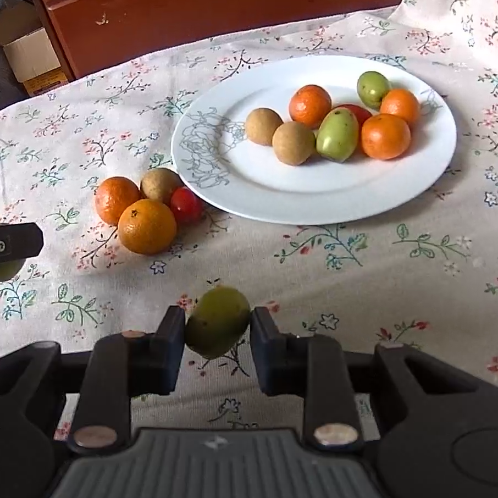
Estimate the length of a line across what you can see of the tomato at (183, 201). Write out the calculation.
True span ~ 2.5 cm
Edge pixels: (177, 188), (195, 222)
Span in the image = sqrt((195 - 177)**2 + (222 - 188)**2) = 38 px
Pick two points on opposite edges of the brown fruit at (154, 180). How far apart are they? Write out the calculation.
True span ~ 2.4 cm
Edge pixels: (144, 173), (172, 194)
Span in the image = sqrt((172 - 144)**2 + (194 - 173)**2) = 35 px
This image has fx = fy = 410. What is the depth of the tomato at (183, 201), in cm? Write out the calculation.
Depth = focal length * true span / span in the image = 410 * 2.5 / 38 = 27.0 cm
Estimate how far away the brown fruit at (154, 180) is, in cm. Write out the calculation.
Depth = focal length * true span / span in the image = 410 * 2.4 / 35 = 28.1 cm
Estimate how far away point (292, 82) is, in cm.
34.1
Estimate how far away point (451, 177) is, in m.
0.228
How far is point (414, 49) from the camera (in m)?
0.353
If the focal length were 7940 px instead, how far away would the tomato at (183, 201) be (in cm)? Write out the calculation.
Depth = focal length * true span / span in the image = 7940 * 2.5 / 38 = 522.4 cm
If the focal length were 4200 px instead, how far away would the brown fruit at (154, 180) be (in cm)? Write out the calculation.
Depth = focal length * true span / span in the image = 4200 * 2.4 / 35 = 288.0 cm
